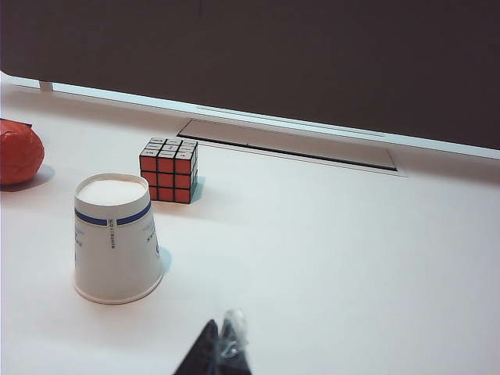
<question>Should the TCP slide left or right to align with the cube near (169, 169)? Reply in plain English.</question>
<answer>The cube near (169, 169) is positioned to the gripper's left.</answer>
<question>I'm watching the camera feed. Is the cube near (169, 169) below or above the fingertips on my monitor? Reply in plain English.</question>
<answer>In the 2D image, the cube near (169, 169) is above the fingertips.</answer>
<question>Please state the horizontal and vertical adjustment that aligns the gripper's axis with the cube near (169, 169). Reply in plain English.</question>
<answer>The sideways and vertical offset from the gripper's axis to the cube near (169, 169) is 9.4 cm to the left and 11.3 cm down.</answer>
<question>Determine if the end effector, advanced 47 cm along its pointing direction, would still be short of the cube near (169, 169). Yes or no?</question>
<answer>no</answer>
